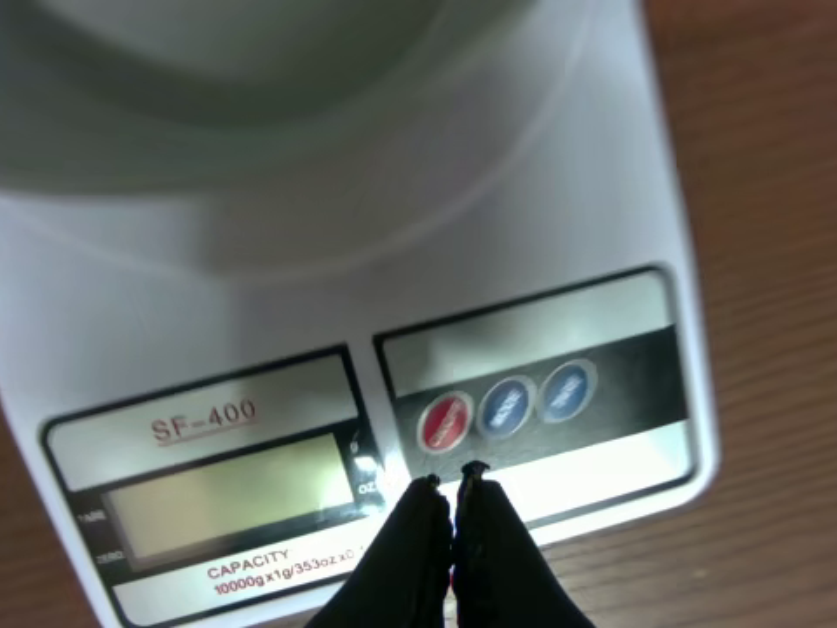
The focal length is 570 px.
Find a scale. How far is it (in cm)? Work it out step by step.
Position in the image: (262, 360)
Edge pixels: (12, 429), (687, 231)
Span in pixels = sqrt((687 - 12)^2 + (429 - 231)^2) = 703 px
Actual span: about 15.2 cm
Depth = focal length * actual span / span in pixels = 570 * 15.2 / 703 = 12.3 cm
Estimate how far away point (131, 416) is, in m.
0.12
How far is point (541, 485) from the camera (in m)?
0.13
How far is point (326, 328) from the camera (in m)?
0.12
